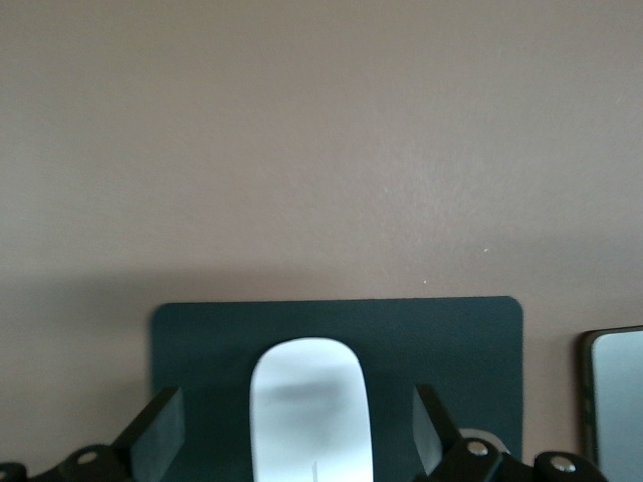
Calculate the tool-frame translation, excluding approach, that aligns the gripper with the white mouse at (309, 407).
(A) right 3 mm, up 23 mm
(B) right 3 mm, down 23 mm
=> B
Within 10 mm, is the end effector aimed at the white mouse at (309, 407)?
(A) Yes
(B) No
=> B
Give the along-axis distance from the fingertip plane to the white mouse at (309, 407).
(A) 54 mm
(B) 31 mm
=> B
